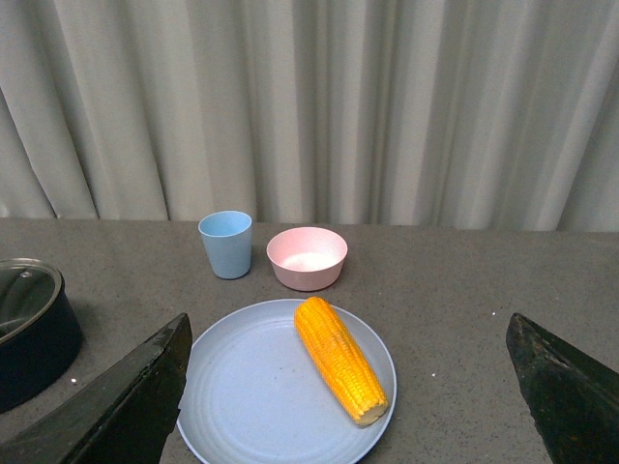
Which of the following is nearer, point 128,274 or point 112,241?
point 128,274

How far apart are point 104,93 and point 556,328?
2.442 feet

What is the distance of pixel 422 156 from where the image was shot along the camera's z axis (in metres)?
0.662

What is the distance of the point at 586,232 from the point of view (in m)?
0.693

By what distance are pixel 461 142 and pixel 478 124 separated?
0.137ft

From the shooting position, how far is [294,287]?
21.91 inches

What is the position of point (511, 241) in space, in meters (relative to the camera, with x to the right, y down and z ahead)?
(0.354, 0.008, 0.675)

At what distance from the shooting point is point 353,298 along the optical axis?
1.777ft

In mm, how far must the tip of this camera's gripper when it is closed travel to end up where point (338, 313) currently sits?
382

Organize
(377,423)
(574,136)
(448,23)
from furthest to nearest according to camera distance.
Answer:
(574,136), (448,23), (377,423)

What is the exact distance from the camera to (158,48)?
0.599 m

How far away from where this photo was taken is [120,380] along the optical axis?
0.240 ft

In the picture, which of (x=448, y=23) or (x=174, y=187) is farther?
(x=174, y=187)

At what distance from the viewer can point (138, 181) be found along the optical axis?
0.706 m

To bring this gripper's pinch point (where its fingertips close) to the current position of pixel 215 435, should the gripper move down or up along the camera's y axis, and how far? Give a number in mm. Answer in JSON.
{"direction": "down", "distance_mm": 165}

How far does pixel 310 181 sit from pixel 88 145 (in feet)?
1.335

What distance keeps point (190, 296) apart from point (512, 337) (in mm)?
511

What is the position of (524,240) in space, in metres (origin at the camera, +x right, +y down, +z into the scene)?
(0.378, 0.006, 0.674)

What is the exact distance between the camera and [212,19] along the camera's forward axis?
1.838ft

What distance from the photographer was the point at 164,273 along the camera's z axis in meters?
0.603

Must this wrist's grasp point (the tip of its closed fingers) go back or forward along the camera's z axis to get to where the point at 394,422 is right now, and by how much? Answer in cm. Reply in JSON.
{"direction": "forward", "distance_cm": 27.6}

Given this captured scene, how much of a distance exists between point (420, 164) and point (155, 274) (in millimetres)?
477

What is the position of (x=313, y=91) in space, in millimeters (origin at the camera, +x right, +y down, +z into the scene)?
(6, -244, 644)

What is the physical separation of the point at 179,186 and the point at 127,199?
0.106 m

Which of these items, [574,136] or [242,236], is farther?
[574,136]

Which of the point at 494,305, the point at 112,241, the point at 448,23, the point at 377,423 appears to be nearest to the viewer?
the point at 377,423

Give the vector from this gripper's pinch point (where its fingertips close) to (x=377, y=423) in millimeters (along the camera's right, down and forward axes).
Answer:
(55, 151, 255)
